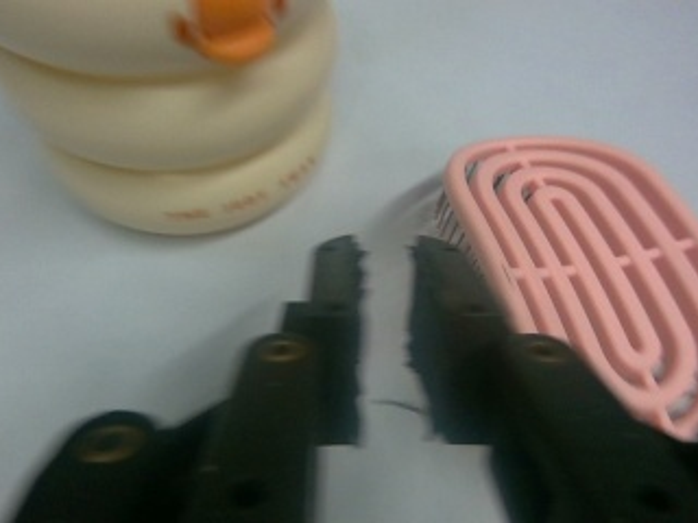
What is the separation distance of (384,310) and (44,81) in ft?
0.377

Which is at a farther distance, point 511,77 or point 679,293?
point 511,77

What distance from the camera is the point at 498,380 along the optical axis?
7.2 cm

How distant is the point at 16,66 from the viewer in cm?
11.2

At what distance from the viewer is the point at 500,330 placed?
0.257 feet

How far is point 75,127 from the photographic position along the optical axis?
4.66 inches

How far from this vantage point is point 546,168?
0.156 metres

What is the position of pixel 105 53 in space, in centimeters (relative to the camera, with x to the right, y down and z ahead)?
(-5.2, -4.4, 9.8)

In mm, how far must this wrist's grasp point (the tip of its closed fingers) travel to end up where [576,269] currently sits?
60

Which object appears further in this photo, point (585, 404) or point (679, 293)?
point (679, 293)

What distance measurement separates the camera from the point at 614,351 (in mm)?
125

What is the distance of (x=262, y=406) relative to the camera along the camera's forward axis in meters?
0.062

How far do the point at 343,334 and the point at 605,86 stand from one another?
21.8cm

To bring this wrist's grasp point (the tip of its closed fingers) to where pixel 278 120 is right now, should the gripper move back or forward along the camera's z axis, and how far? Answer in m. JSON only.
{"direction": "forward", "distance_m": 0.022}

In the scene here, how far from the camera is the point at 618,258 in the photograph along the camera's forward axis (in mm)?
138

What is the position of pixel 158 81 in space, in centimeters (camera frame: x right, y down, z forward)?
(-4.5, -4.3, 11.1)

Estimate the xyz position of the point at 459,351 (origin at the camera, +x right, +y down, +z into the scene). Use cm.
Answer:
(1.8, 1.5, 7.8)

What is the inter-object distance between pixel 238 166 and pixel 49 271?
2.96 inches

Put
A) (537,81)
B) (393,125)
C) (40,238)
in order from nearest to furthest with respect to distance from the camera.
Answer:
(40,238) → (393,125) → (537,81)

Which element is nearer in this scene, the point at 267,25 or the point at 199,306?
the point at 267,25

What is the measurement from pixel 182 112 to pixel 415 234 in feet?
0.305

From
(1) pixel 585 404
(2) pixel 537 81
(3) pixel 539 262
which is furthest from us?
(2) pixel 537 81

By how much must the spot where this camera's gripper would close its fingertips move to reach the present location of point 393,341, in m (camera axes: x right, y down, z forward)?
(0.006, 0.019, 0.041)

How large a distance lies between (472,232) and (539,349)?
6.5 centimetres

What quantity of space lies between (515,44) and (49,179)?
223 mm

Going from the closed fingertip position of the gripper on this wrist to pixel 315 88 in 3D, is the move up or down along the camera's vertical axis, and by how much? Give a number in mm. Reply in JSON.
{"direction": "up", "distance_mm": 59}

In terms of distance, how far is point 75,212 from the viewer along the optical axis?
0.167 meters
